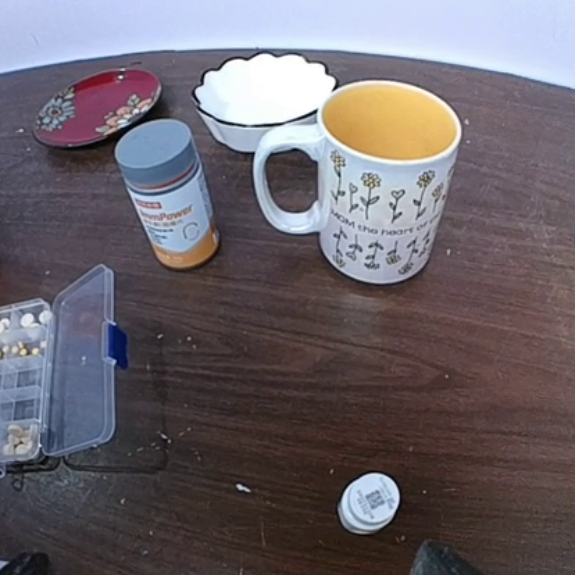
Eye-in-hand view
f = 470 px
Filling the blank in 'the loose white cap located at [371, 502] is to the ___ of the grey-capped bottle located at [167, 195]', which word makes it false, left or right?
A: left B: right
Answer: A
Listing them right to left as the camera sees them, which should I name first, the flowered mug or the grey-capped bottle located at [167, 195]?
A: the flowered mug B: the grey-capped bottle
Answer: A
